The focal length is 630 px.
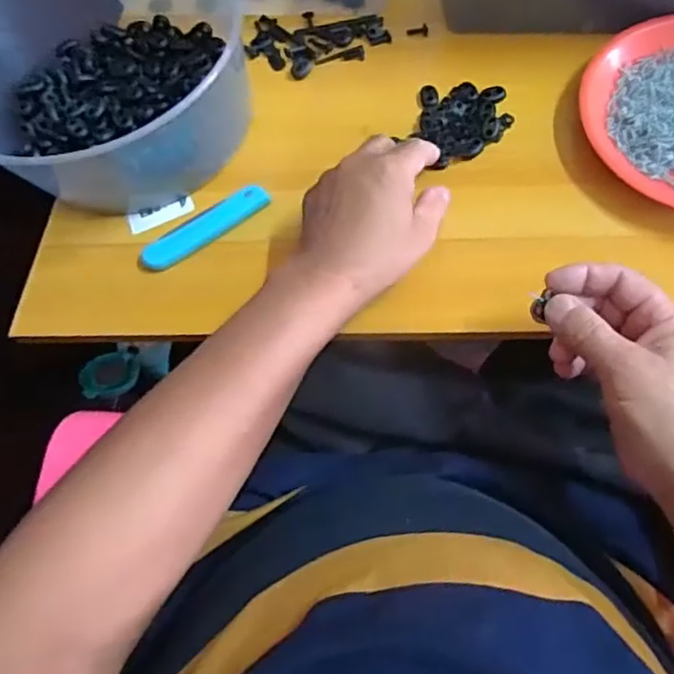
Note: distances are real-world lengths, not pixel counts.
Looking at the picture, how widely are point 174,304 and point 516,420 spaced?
0.27m

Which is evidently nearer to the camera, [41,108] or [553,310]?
[553,310]

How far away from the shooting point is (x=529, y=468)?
0.44 m

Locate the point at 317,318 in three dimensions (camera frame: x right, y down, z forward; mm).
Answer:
(-9, -13, 383)

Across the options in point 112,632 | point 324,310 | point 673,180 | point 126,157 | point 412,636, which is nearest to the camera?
point 412,636

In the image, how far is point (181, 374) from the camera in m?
0.36

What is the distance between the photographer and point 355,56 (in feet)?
1.77

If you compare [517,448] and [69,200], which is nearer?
[517,448]

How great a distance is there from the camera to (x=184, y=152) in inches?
20.12

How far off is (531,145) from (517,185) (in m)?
0.04

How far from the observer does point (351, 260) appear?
1.278 feet

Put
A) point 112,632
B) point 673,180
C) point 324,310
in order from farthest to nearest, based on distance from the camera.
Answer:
point 673,180 > point 324,310 > point 112,632

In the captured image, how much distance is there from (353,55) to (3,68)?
0.885 feet

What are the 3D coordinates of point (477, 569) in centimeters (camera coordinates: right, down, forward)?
(7.0, 11.2, 31.5)

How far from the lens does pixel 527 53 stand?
49.8 centimetres

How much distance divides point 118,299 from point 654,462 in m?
0.38

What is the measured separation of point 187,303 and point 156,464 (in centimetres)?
18.8

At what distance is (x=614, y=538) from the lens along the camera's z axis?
42.9cm

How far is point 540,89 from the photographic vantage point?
484mm

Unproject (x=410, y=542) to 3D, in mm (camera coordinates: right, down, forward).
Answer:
(40, 102, 332)

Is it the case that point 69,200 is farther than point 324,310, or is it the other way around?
point 69,200

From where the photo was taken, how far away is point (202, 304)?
496mm
